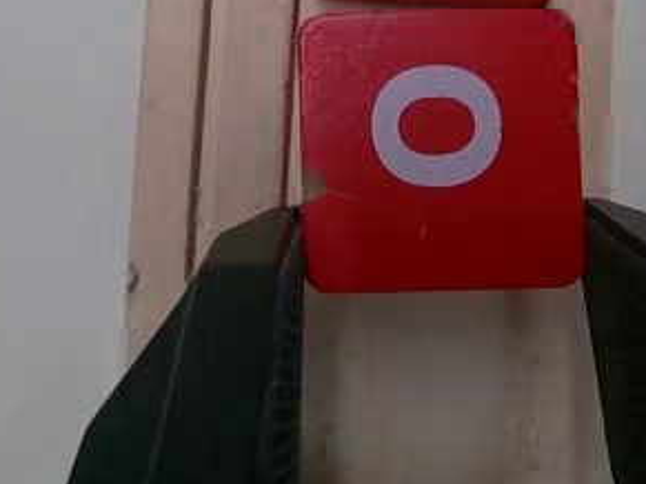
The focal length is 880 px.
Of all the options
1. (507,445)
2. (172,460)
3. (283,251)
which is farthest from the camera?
(507,445)

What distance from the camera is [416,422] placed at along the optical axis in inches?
4.23

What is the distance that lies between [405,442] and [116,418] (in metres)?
0.049

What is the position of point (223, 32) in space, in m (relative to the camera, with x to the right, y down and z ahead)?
(-0.013, -0.028, 0.115)

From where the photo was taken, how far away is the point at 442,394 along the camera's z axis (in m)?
0.107

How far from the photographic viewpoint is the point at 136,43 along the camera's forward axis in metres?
0.117

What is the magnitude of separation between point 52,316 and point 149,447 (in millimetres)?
62

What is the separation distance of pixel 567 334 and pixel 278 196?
41 millimetres

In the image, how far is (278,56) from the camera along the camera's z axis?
0.376 feet

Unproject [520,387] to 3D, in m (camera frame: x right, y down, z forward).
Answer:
(0.024, 0.018, 0.109)

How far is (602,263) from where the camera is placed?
9.0 cm

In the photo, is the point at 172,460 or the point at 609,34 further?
the point at 609,34

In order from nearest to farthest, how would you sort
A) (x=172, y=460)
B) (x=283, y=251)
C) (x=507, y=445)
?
(x=172, y=460)
(x=283, y=251)
(x=507, y=445)

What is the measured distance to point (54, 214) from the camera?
0.395ft

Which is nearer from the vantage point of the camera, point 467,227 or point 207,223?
point 467,227

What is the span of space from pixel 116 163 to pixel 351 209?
4.2 centimetres

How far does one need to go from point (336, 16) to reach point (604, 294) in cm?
4.1

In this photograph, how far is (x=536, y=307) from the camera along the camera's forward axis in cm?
10.6

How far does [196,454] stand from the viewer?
0.211 ft

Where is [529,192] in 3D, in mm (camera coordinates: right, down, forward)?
(22, -5, 91)

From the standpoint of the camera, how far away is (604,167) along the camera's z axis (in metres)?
0.118

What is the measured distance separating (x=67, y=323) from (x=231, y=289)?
53 mm

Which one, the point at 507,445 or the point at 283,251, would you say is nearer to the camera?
the point at 283,251
